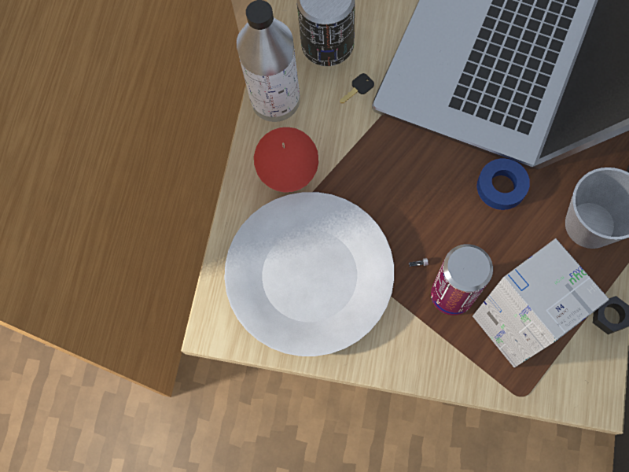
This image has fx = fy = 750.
Question: Tell me the distance between the key at pixel (359, 86) and the laptop at pixel (513, 75). I need it in cm.
Answer: 20.6

Question: Using depth, how far is point (535, 16) from the cup at pixel (599, 208), in cm?
Answer: 28.4

Question: does point (535, 16) sit closer to the lens than point (151, 336) does
Yes or no?
Answer: Yes.

Question: From the camera, how far is the key at pixel (359, 86), in cm?
Answer: 102.3

